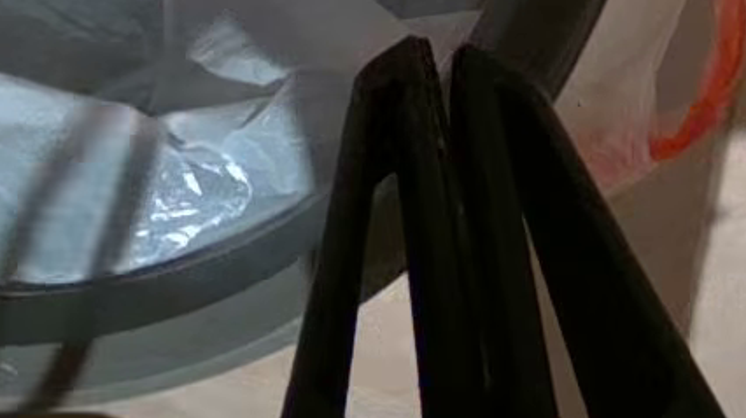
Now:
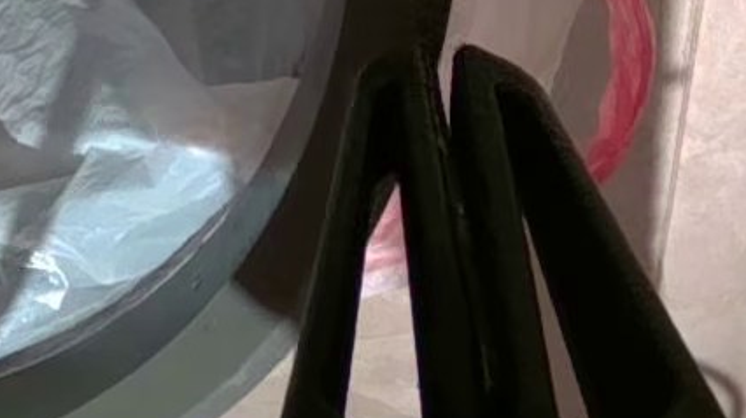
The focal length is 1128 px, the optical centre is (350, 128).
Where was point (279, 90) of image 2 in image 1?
[462, 19]
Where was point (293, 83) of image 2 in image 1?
[475, 14]
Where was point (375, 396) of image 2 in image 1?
out of view
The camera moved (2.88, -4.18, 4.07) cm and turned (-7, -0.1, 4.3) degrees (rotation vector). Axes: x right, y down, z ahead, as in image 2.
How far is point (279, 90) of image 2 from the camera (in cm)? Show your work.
Same point in image 1: (462, 19)
Lens distortion: small
Without the rotation = (462, 19) rotated by (7, 0.1, -4.3) degrees = (452, -131)
Shift in y = -131 - 90 = -221 px
Pixels from centre = -131 - 128 = -259 px
Depth = (focal length · move down - pixels from centre · move ahead) / shift = (1128 · (-4.18) - (-259) · 4.07) / (-221) = (-4715.04 - (-1054.13)) / (-221) = -3660.91 / (-221) = 16.6 cm
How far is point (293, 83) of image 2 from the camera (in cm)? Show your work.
Same point in image 1: (475, 14)
Lens distortion: small
Without the rotation = (475, 14) rotated by (7, 0.1, -4.3) degrees = (465, -137)
Shift in y = -137 - 83 = -220 px
Pixels from centre = -137 - 128 = -265 px
Depth = (focal length · move down - pixels from centre · move ahead) / shift = (1128 · (-4.18) - (-265) · 4.07) / (-220) = (-4715.04 - (-1078.55)) / (-220) = -3636.49 / (-220) = 16.5 cm
